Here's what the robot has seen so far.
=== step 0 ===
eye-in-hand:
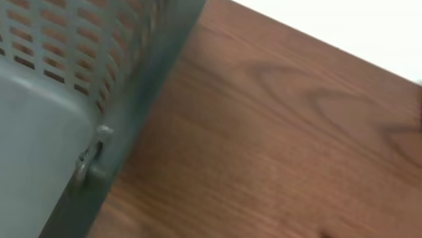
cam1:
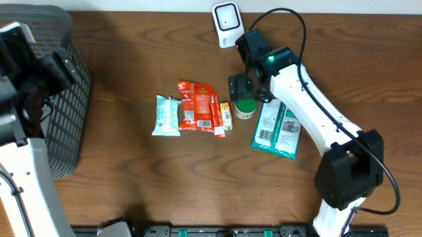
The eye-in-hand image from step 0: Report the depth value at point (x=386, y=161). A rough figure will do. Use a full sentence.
In camera coordinates, point (x=386, y=161) has a depth of 559 millimeters.
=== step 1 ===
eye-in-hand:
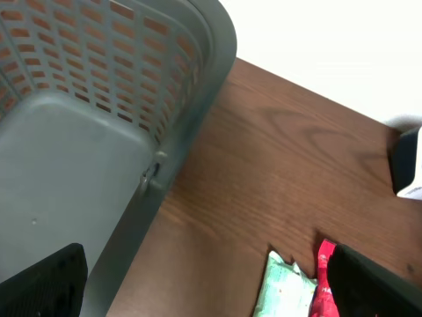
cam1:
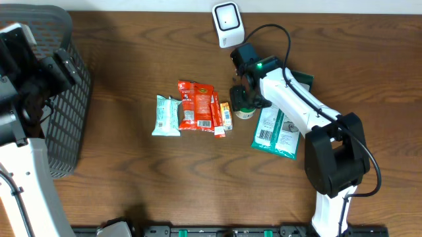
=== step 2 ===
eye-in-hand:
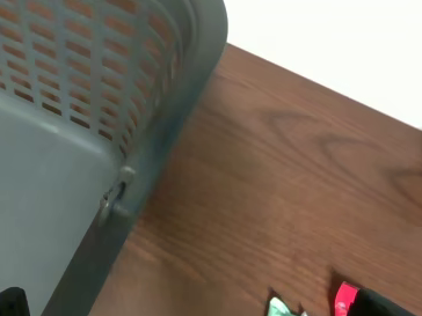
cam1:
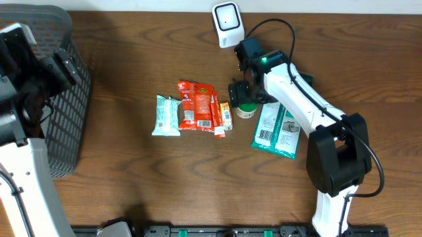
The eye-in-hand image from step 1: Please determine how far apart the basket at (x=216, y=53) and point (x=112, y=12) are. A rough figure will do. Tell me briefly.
Straight-line distance, the basket at (x=216, y=53) to point (x=112, y=12): 130 millimeters.
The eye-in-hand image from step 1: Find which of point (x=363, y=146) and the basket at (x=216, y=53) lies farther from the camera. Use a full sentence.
As for point (x=363, y=146) and the basket at (x=216, y=53), the farther away is point (x=363, y=146).
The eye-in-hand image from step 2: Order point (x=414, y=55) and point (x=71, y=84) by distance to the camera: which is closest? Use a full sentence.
Of point (x=414, y=55) and point (x=71, y=84), the camera is closer to point (x=71, y=84).
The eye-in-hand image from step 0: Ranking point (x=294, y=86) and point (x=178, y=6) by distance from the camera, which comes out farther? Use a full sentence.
Of point (x=294, y=86) and point (x=178, y=6), the camera is farther from point (x=294, y=86).
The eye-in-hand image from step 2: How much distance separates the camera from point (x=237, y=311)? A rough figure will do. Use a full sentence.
The scene depth at point (x=237, y=311) is 429 millimeters.
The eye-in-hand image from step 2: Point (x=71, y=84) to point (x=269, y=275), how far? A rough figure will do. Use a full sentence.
The vector from point (x=71, y=84) to point (x=269, y=275) has a length of 315 millimeters.
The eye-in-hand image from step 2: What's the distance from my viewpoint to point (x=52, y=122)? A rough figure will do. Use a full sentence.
From where the picture was taken, point (x=52, y=122) is about 457 millimeters away.
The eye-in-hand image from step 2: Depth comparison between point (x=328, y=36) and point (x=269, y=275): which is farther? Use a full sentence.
Of point (x=328, y=36) and point (x=269, y=275), the one farther from the camera is point (x=328, y=36).
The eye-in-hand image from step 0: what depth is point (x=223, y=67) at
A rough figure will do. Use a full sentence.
The camera sees point (x=223, y=67) at a depth of 545 millimeters.
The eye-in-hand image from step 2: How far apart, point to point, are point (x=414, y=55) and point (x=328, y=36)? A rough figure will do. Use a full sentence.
The actual distance between point (x=414, y=55) and point (x=328, y=36) is close to 111 millimeters.
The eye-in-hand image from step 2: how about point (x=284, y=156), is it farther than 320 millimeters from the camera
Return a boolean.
true
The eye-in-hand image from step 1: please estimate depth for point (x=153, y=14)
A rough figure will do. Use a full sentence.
Looking through the camera, point (x=153, y=14) is about 258 millimeters away.
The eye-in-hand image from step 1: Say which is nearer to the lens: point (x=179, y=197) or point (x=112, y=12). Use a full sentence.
For point (x=179, y=197) versus point (x=112, y=12), closer to the camera is point (x=112, y=12).
